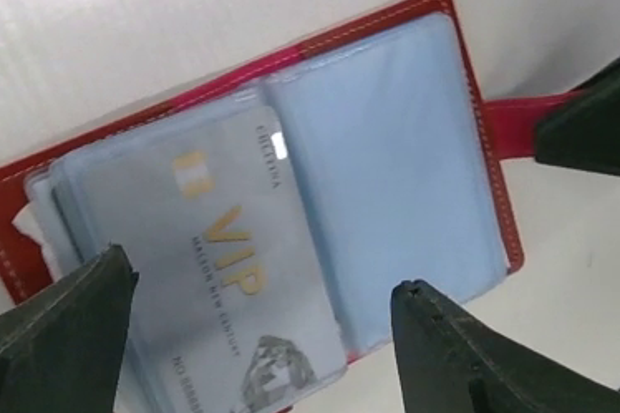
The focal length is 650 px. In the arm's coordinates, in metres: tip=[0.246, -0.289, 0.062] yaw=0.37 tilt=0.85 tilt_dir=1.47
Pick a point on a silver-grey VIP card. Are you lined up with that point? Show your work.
Silver-grey VIP card: pixel (236, 334)
Where the gripper would land if it went straight down: (203, 264)
Error right in the image ≈ 0.010 m
Error up in the image ≈ -0.022 m
Image right, in the arm's axes = (cos(yaw), sin(yaw)) = (cos(0.37), sin(0.37)) = (0.932, 0.362)
Image up, in the arm's axes = (-sin(yaw), cos(yaw)) = (-0.362, 0.932)
Move = error right · image right + error up · image up = 0.010 · (0.932, 0.362) + (-0.022) · (-0.362, 0.932) = (0.017, -0.017) m
New position = tip + move = (0.246, -0.289) + (0.017, -0.017) = (0.263, -0.306) m
Distance to move = √(0.017² + (-0.017)²) = 0.024 m
Lined up (within 0.02 m)? 0.024 ≥ 0.02, so no
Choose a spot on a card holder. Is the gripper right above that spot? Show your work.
Card holder: pixel (372, 98)
Where the gripper would land if it went straight down: (203, 264)
Error right in the image ≈ 0.053 m
Error up in the image ≈ 0.046 m
Image right, in the arm's axes = (cos(yaw), sin(yaw)) = (cos(0.37), sin(0.37)) = (0.932, 0.362)
Image up, in the arm's axes = (-sin(yaw), cos(yaw)) = (-0.362, 0.932)
Move = error right · image right + error up · image up = 0.053 · (0.932, 0.362) + 0.046 · (-0.362, 0.932) = (0.033, 0.062) m
New position = tip + move = (0.246, -0.289) + (0.033, 0.062) = (0.279, -0.227) m
Distance to move = √(0.033² + 0.062²) = 0.070 m
Lined up (within 0.02 m)? 0.070 ≥ 0.02, so no
